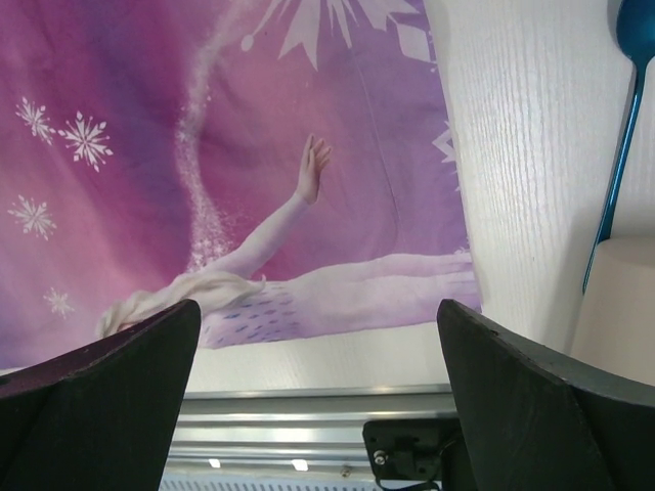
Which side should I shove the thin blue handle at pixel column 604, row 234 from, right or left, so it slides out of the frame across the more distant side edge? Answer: right
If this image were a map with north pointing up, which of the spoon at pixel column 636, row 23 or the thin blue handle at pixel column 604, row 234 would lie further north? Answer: the spoon
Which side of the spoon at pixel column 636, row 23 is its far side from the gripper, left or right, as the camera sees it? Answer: right
